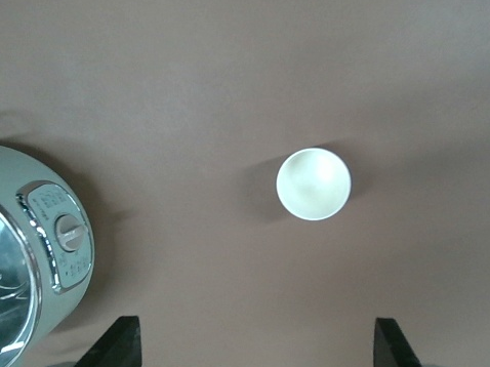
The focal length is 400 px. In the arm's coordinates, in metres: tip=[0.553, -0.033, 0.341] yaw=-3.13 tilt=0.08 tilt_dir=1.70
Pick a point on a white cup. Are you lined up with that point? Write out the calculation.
White cup: at (314, 179)
Going straight down, the gripper lands at: (271, 193)
Offset right in the picture ~ 0.053 m
Offset up in the picture ~ 0.017 m
Picture right, in the arm's axes = (cos(yaw), sin(yaw)) = (cos(-3.13), sin(-3.13)) = (-1.000, -0.012)
Picture up, in the arm's axes = (-sin(yaw), cos(yaw)) = (0.012, -1.000)
Move = offset right * picture right + offset up * picture up = 0.053 * (-1.000, -0.012) + 0.017 * (0.012, -1.000) = (-0.053, -0.018) m
Target = tip + move = (0.553, -0.033) + (-0.053, -0.018) = (0.500, -0.051) m
Distance to move = sqrt((-0.053)**2 + (-0.018)**2) = 0.056 m
Lined up (within 0.02 m)? 0.056 >= 0.02, so no
